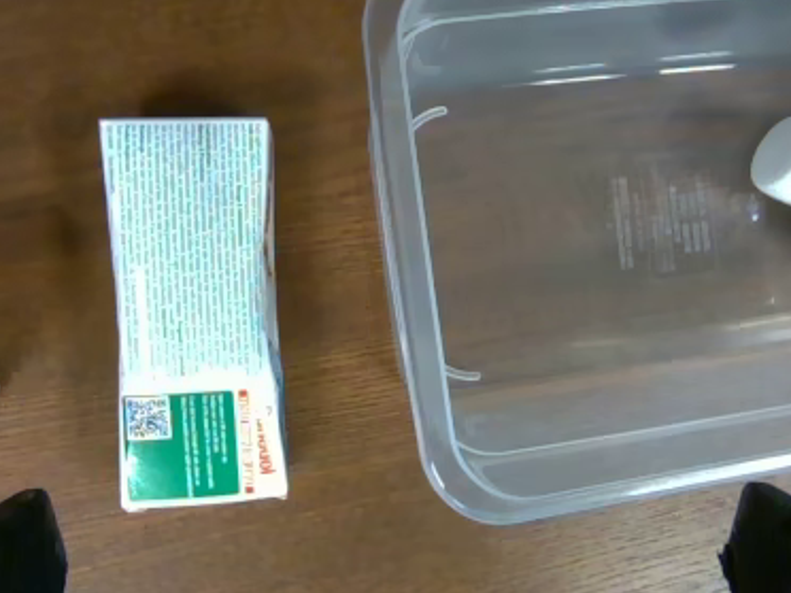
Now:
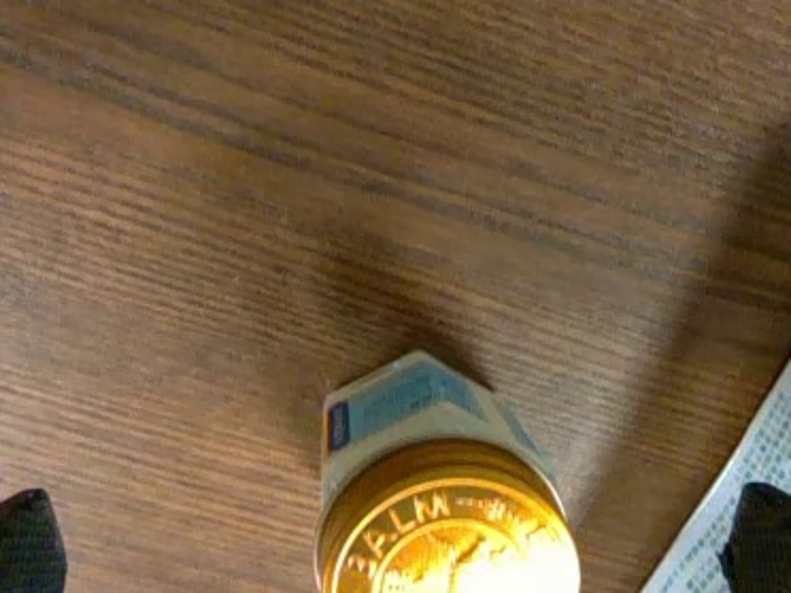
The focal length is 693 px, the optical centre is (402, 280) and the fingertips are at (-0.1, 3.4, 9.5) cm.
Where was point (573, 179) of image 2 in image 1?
out of view
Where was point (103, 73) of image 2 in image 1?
out of view
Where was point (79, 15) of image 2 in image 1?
out of view
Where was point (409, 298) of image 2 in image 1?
out of view
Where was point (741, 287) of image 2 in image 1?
[84, 195]
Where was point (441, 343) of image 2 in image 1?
out of view
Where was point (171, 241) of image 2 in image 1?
out of view
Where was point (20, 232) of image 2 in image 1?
out of view
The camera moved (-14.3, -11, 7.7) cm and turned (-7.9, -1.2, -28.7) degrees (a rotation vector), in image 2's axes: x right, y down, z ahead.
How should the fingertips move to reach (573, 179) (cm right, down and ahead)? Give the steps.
Match in image 1: out of view, so can't triangulate
Depth by eye ≈ 14.3 cm
Right of the camera = (x − centre x) × depth / focal length = (573 − 402) × 14.3 / 693 = 3.5 cm
Down from the camera = (y − centre y) × depth / focal length = (179 − 280) × 14.3 / 693 = -2.1 cm
From the fingertips = (right, down, depth) − fingertips = (3.5, -2.1, 14.3) − (-0.1, 3.4, 9.5) = (3.6, -5.5, 4.8) cm
Would closing now pinch that exact spot? no
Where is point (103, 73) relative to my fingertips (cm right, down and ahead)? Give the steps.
Match in image 1: out of view, so can't triangulate
Depth by eye ≈ 13.0 cm
Right of the camera = (x − centre x) × depth / focal length = (103 − 402) × 13.0 / 693 = -5.6 cm
Down from the camera = (y − centre y) × depth / focal length = (73 − 280) × 13.0 / 693 = -3.9 cm
From the fingertips = (right, down, depth) − fingertips = (-5.6, -3.9, 13.0) − (-0.1, 3.4, 9.5) = (-5.5, -7.3, 3.5) cm
Would closing now pinch that exact spot? no
